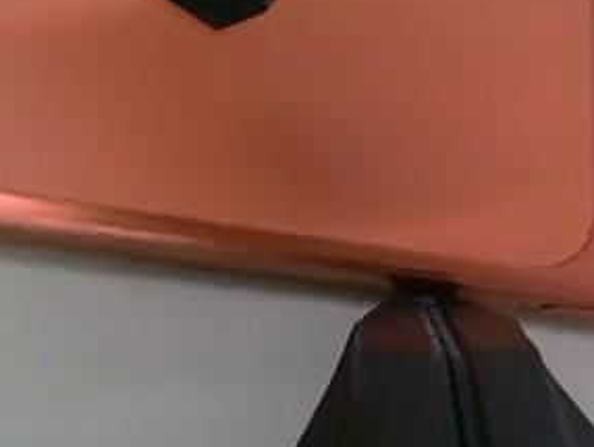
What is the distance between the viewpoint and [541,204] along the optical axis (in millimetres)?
95

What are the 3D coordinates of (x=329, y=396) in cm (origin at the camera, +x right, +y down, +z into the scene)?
(0.3, 1.5, 7.2)

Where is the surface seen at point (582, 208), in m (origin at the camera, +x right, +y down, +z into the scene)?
(0.034, -0.002, 0.096)

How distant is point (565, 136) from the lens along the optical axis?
0.098 metres

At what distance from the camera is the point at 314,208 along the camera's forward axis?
3.57 inches

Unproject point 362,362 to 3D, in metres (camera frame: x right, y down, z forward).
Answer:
(0.006, 0.012, 0.072)

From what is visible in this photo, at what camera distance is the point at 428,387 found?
0.069 meters

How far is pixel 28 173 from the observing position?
0.088m

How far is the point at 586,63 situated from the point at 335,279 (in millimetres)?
43

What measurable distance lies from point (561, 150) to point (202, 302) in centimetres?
4.6

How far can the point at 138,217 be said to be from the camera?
0.088 meters

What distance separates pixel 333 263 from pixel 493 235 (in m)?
0.019

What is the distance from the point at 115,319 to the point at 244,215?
0.77 inches

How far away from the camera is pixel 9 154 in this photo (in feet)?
0.290

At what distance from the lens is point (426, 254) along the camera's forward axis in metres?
0.092

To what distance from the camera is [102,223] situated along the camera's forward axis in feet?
0.289
